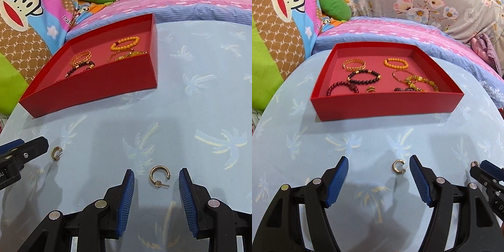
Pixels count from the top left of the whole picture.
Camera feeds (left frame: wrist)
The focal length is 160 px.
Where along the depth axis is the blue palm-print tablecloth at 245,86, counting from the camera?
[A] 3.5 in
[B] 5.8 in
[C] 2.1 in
B
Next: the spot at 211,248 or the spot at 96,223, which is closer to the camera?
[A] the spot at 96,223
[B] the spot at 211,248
B
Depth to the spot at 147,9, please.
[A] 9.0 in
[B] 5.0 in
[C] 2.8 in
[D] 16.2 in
D
